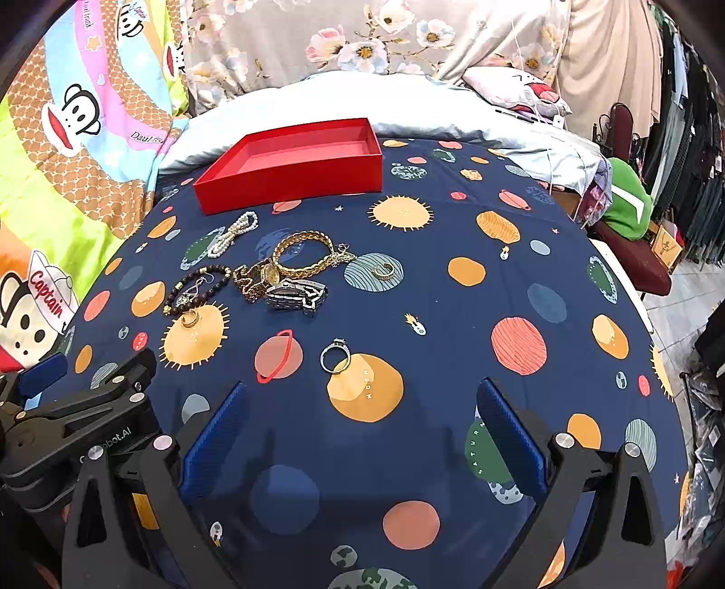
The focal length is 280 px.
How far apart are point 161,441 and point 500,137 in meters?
0.698

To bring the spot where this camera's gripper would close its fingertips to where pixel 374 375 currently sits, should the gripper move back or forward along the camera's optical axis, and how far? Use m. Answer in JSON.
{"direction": "forward", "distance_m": 0.046}

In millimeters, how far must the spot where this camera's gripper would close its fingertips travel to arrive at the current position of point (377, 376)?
48

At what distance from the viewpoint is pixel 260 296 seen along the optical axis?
0.738 feet

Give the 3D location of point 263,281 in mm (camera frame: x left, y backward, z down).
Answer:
(81, -217, -19)

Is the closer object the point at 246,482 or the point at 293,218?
the point at 246,482

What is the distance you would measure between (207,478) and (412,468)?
0.111 m

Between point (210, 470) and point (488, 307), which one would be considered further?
point (488, 307)

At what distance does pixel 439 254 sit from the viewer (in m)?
0.248

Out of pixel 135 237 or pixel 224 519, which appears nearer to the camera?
pixel 224 519

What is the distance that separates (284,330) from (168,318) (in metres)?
0.122

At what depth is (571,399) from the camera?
15.0 centimetres

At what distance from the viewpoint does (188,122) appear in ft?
2.282

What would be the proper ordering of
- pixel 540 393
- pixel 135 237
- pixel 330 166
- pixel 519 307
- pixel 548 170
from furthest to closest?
pixel 548 170, pixel 135 237, pixel 330 166, pixel 519 307, pixel 540 393

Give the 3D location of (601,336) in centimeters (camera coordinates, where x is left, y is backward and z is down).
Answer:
(-20.7, -17.9, 2.8)

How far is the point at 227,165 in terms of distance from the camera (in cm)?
38.1

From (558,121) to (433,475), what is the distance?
0.902 meters

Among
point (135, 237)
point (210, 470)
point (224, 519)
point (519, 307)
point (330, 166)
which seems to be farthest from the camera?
point (135, 237)

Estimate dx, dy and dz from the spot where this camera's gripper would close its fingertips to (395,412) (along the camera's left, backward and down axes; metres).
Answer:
(-0.018, -0.030, 0.028)

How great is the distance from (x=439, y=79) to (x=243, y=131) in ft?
3.261

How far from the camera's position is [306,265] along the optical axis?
9.79 inches

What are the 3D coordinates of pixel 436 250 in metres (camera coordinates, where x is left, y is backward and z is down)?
(-0.067, -0.252, -0.051)

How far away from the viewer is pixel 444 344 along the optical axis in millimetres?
188

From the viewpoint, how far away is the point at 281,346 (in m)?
0.193

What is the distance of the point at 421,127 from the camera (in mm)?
484

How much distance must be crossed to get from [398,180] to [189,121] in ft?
3.159

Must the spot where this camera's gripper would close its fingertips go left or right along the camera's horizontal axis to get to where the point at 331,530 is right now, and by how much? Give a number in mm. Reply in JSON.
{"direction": "left", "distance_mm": 19}
